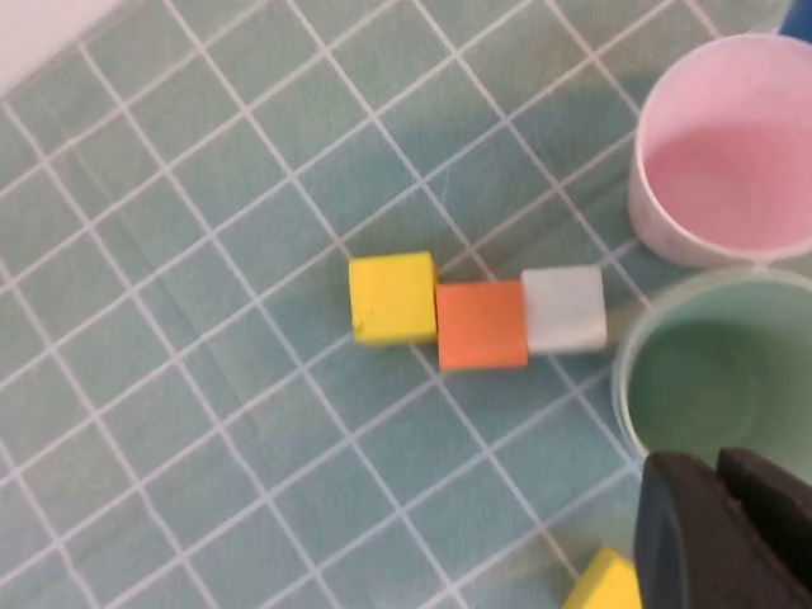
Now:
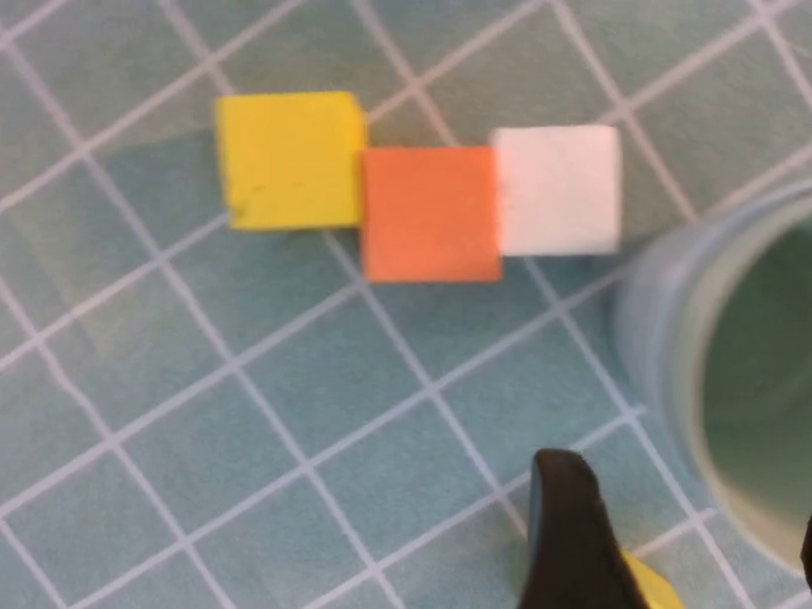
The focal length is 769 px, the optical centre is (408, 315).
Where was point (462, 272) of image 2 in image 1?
[502, 358]
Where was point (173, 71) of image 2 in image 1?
[314, 249]
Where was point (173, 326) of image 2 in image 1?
[310, 413]
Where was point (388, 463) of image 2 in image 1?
[460, 508]
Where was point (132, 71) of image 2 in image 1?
[288, 250]
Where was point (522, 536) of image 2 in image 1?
[561, 560]
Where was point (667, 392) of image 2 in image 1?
[622, 405]
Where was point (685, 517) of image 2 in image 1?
hidden
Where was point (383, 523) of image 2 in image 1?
[458, 554]
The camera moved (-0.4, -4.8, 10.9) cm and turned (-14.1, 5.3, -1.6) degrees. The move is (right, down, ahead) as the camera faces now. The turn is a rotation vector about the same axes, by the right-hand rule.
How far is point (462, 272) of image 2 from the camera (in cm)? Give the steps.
Same point in image 1: (502, 358)
Lens distortion: small
Without the rotation = (502, 358) rotated by (14.1, -5.3, 1.6) degrees = (432, 169)
Parallax in y = 169 − 272 = -103 px
Pixels from centre = 169 − 315 = -146 px
Depth = (focal length × move down − pixels from centre × move ahead) / parallax = (769 × (-4.8) − (-146) × 10.9) / (-103) = (-3691.2 − (-1591.4)) / (-103) = -2099.8 / (-103) = 20.4 cm
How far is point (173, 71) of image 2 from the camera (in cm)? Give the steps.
Same point in image 1: (314, 249)
Lens distortion: small
Without the rotation = (314, 249) rotated by (14.1, -5.3, 1.6) degrees = (238, 43)
Parallax in x = 238 − 173 = 65 px
Pixels from centre = 238 − 408 = -170 px
Depth = (focal length × move right − pixels from centre × move ahead) / parallax = (769 × (-0.4) − (-170) × 10.9) / 65 = (-307.6 − (-1853)) / 65 = 1545.4 / 65 = 23.8 cm
